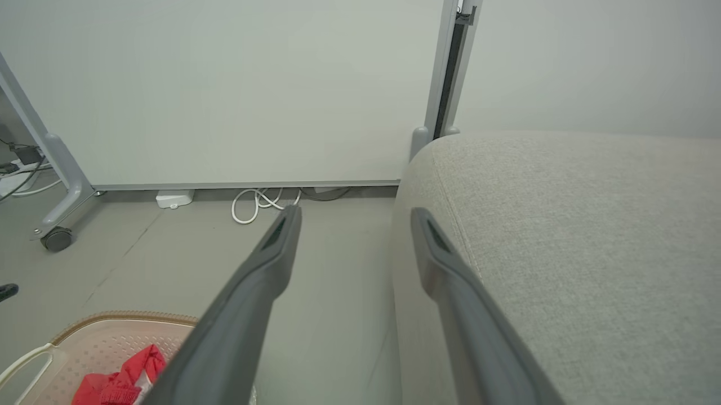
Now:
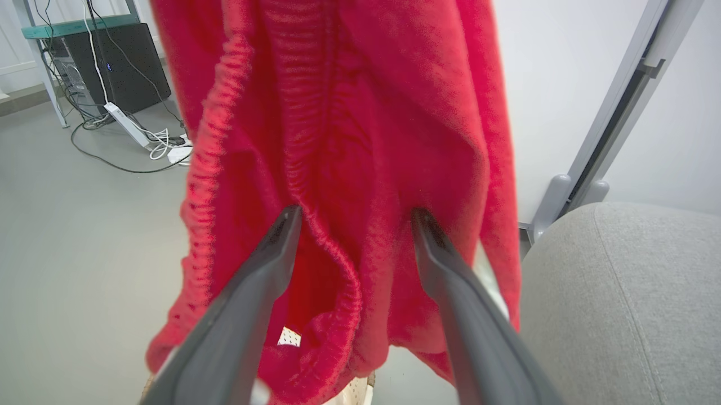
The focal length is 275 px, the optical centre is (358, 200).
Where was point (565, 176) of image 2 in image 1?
[423, 128]
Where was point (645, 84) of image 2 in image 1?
[466, 31]
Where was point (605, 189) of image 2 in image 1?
[456, 133]
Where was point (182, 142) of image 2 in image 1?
[15, 168]
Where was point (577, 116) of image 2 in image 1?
[418, 69]
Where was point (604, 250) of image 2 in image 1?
[437, 174]
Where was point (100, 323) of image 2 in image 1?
out of view
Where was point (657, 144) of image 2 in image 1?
[487, 86]
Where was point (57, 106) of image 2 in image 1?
out of view
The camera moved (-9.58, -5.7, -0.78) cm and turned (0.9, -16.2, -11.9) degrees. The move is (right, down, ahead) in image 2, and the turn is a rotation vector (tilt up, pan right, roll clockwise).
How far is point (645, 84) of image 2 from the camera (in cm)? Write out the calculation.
In image 1: (466, 31)
Lens distortion: too large to triangulate
Depth by eye ≈ 47.1 cm
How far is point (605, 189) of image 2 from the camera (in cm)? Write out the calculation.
In image 1: (456, 133)
Lens distortion: too large to triangulate
Depth by eye ≈ 60.0 cm
